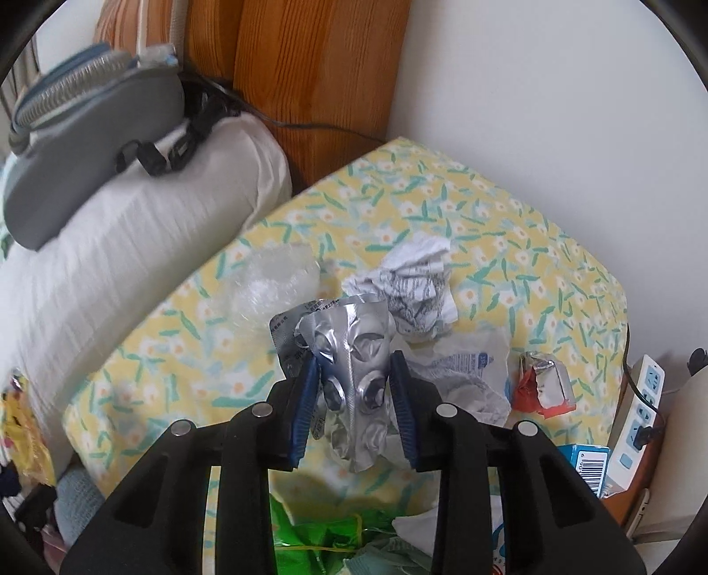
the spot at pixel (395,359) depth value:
0.107 meters
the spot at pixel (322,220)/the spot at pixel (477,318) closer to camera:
the spot at pixel (477,318)
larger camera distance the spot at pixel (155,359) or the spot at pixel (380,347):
the spot at pixel (155,359)
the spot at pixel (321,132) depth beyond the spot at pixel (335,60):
0.061 meters
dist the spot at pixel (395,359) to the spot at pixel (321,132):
0.242 meters
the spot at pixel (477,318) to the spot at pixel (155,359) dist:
0.243 meters
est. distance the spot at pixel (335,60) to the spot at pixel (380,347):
0.251 meters
